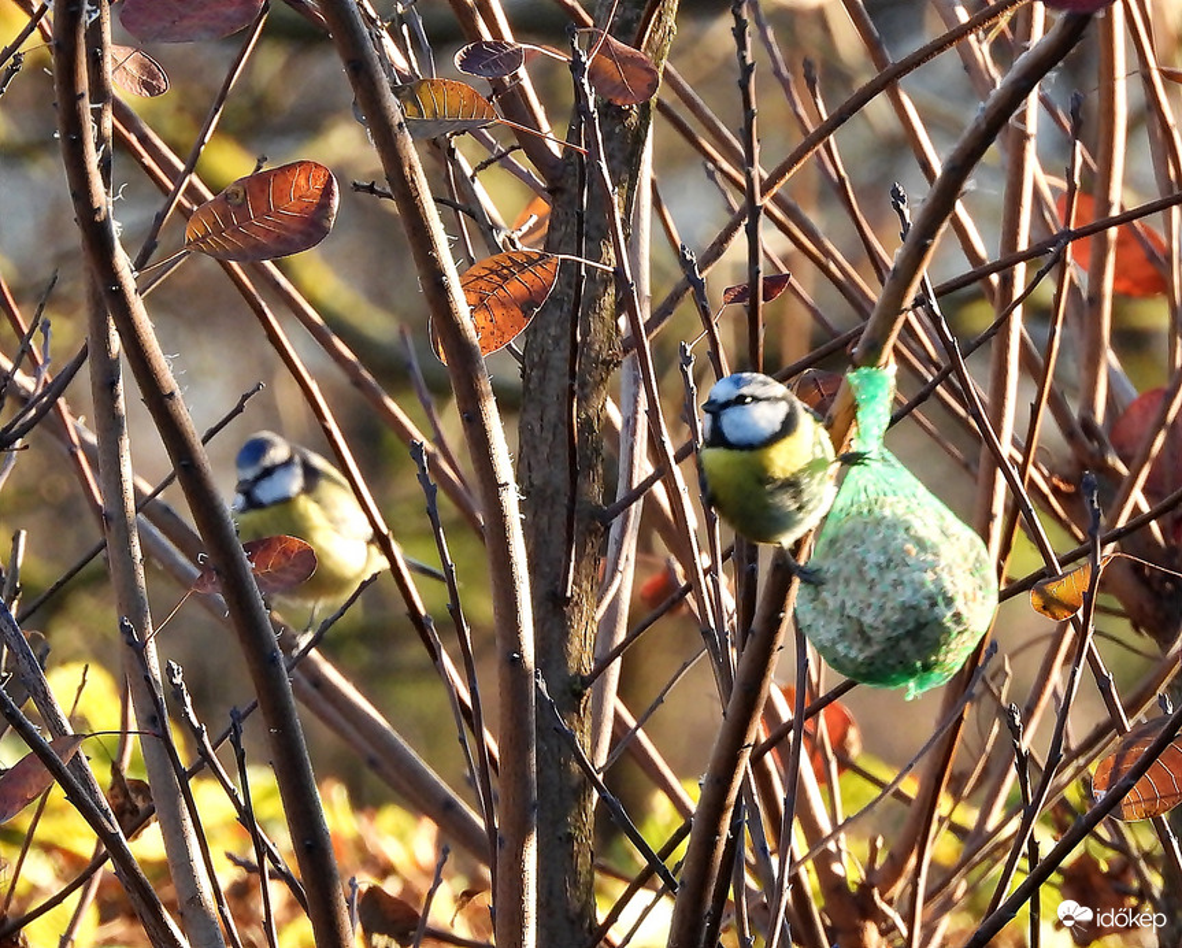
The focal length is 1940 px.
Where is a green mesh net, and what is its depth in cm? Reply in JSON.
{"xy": [895, 569], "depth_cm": 63.0}
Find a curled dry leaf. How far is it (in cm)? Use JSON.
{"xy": [266, 214], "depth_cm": 58.3}
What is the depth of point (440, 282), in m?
0.584
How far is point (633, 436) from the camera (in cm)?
78.8
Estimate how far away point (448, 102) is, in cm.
60.5
